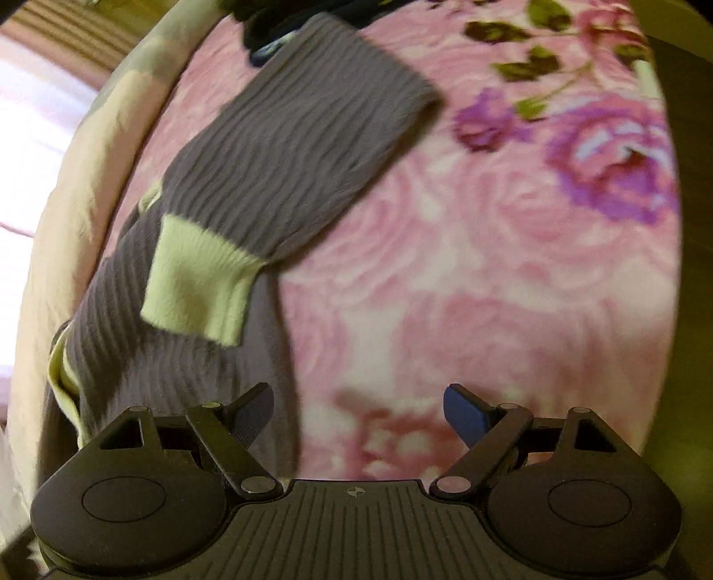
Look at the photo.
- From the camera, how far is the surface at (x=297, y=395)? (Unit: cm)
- 22.5 centimeters.
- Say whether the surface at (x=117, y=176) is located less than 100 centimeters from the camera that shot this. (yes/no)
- Yes.
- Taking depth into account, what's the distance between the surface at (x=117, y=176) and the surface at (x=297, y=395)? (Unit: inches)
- 23.9 inches.
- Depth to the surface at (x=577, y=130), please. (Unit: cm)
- 16.3 centimeters.
